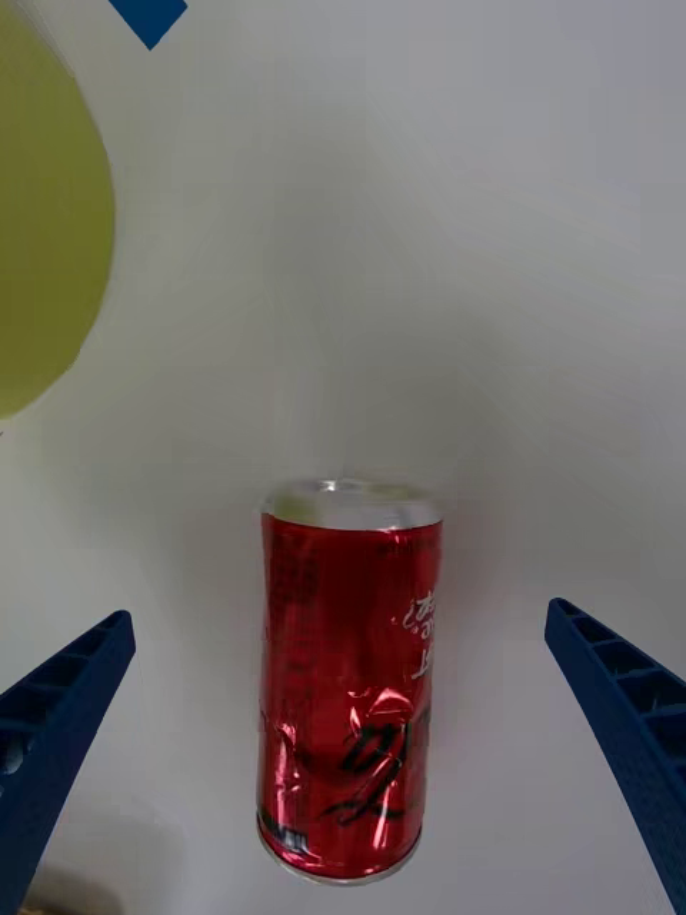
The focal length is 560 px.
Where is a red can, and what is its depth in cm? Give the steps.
Pixel: (348, 692)
Endpoints: (346, 882), (352, 479)
Size in the image = √((352 - 346)² + (882 - 479)²) = 403 px
Actual size ≈ 11.5 cm
Distance from the camera = focal length · actual size / size in the image = 560 · 11.5 / 403 = 16.0 cm
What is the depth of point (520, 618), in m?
0.185
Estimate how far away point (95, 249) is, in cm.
19.2
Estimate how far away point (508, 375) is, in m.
0.178
